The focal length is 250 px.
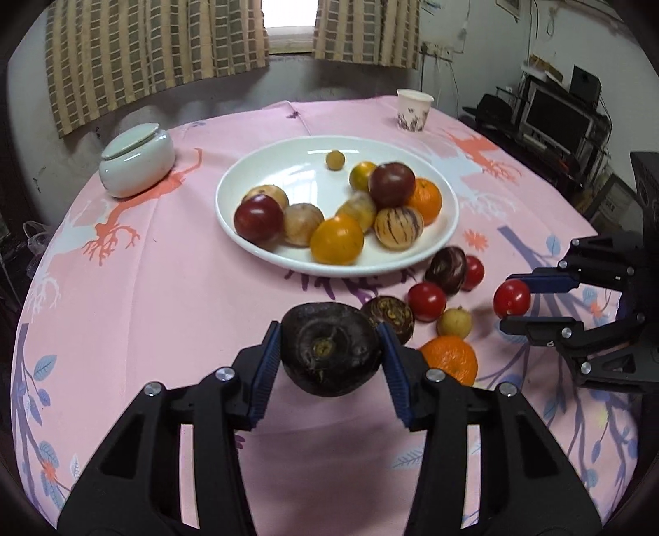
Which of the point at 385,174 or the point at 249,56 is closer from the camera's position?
the point at 385,174

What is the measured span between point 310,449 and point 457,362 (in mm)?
103

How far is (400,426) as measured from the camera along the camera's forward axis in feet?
0.438

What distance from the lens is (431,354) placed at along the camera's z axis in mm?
138

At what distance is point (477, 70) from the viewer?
37.14 inches

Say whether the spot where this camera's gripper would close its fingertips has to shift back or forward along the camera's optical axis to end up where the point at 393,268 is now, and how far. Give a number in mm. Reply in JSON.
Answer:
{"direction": "forward", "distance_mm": 44}

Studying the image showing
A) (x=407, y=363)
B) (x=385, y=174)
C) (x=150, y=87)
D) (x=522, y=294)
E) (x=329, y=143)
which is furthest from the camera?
(x=150, y=87)

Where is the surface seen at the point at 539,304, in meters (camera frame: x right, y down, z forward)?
(0.219, 0.044, 0.193)

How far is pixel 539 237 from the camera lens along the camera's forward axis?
259mm

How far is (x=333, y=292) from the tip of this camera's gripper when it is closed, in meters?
0.069

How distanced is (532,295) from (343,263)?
205mm

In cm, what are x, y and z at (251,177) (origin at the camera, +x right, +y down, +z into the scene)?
(-9.4, -10.1, 28.6)

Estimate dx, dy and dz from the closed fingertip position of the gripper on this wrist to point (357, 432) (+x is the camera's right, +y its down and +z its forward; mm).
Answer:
(18, 72, 1)

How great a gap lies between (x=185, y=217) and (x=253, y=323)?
0.534 feet

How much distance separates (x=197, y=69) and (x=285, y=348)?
0.880m

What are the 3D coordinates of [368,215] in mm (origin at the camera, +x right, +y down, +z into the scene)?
(33, -39, 209)

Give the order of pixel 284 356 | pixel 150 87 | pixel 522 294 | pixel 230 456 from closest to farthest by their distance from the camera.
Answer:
1. pixel 230 456
2. pixel 284 356
3. pixel 522 294
4. pixel 150 87

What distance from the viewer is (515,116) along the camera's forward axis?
107.1 centimetres

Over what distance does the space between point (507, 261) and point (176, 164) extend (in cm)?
50.0

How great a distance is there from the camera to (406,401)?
0.231ft

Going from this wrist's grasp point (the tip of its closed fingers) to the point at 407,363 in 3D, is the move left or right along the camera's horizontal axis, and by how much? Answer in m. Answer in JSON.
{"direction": "right", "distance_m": 0.029}

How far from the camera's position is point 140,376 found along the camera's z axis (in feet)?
0.448

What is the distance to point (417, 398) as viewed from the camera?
70 millimetres

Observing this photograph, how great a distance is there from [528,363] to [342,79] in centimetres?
114.8

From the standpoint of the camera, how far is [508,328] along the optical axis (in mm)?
132

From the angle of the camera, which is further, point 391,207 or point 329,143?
point 329,143
